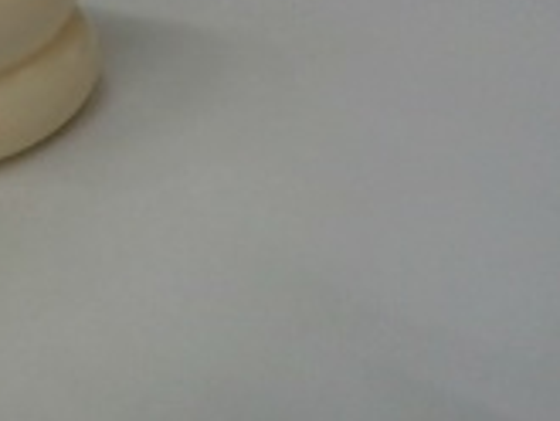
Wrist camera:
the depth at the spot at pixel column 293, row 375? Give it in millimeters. approximately 182 millimeters
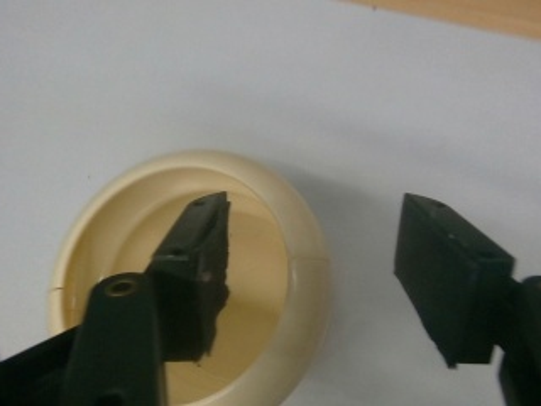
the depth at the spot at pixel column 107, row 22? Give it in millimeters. approximately 307 millimeters
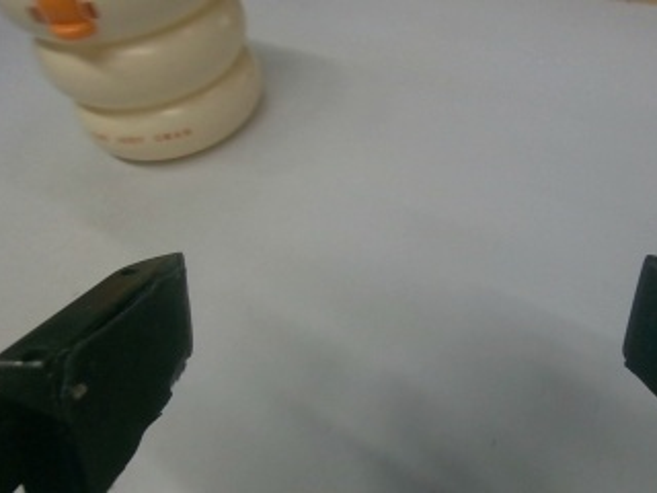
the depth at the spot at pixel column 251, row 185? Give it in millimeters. approximately 228 millimeters
